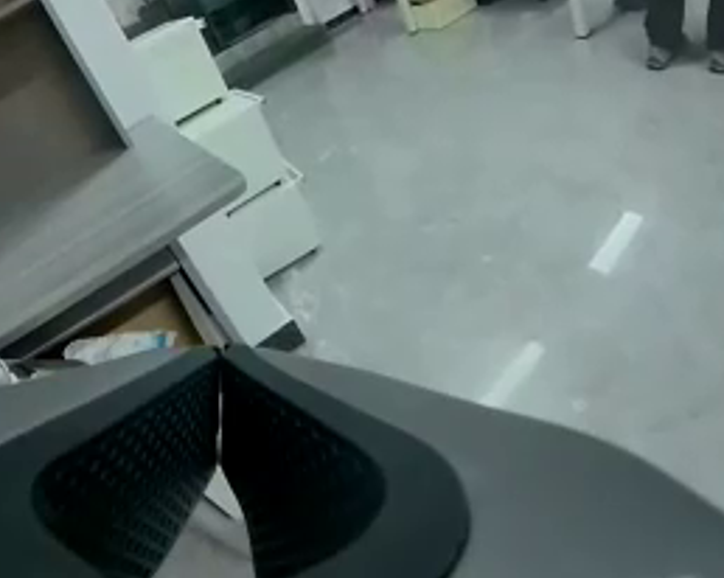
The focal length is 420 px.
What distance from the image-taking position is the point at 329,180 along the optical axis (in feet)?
5.274

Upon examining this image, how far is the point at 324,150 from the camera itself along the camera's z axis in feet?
5.855

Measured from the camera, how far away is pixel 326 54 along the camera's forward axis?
276.5 cm

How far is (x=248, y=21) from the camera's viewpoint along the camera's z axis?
291.7 centimetres

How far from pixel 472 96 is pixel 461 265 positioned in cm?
94.5

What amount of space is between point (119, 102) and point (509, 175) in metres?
1.139

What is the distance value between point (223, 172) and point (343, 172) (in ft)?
4.178

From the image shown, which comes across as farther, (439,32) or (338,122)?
(439,32)

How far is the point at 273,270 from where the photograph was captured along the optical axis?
1.275 m

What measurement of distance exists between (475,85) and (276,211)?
1.166 meters

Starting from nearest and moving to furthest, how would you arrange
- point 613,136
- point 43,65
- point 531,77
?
point 43,65
point 613,136
point 531,77

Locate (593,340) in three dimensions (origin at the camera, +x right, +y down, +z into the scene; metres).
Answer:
(0.475, 0.123, 0.913)

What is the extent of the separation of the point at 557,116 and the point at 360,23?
2331mm

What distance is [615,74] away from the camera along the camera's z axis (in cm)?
148.7

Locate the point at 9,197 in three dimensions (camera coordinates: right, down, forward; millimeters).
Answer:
(-591, -119, 556)

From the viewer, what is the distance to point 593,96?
1450 millimetres

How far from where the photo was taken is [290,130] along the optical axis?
2.033 meters

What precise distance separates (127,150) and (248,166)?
57.8 cm

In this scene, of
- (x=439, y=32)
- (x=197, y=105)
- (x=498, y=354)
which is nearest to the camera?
(x=498, y=354)

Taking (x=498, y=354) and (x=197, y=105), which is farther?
(x=197, y=105)

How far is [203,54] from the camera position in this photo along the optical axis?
991mm

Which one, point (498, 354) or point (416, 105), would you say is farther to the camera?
point (416, 105)

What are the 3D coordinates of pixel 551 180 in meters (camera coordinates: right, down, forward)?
(0.567, -0.286, 1.253)
